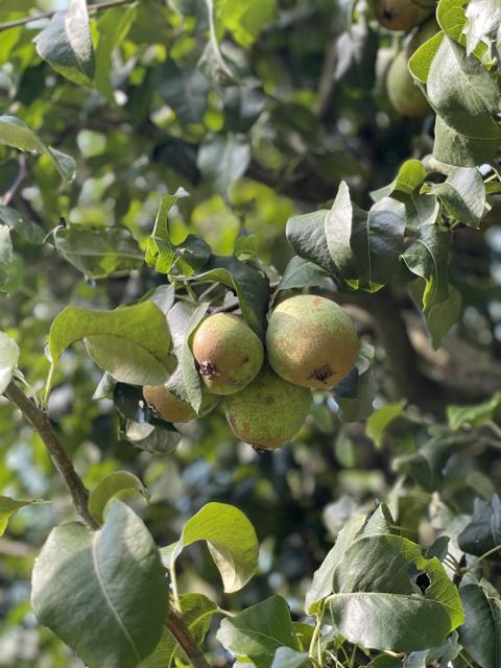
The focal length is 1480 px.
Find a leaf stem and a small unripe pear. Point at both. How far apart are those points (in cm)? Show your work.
Leaf stem: pixel (317, 637), depth ≈ 67.9 cm
Small unripe pear: pixel (311, 341), depth ≈ 71.1 cm
Gap in the image plane ≈ 13.6 cm
Depth gap = 71.1 - 67.9 = 3.2 cm
Total distance = √(gap in the image plane² + depth gap²) = √(13.6² + 3.2²) = 14.0 cm
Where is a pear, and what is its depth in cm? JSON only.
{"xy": [267, 411], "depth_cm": 73.9}
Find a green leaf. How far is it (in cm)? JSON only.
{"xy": [392, 596], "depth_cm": 67.0}
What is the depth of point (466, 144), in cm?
71.6
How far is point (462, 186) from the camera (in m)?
0.74
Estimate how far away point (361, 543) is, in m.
0.68
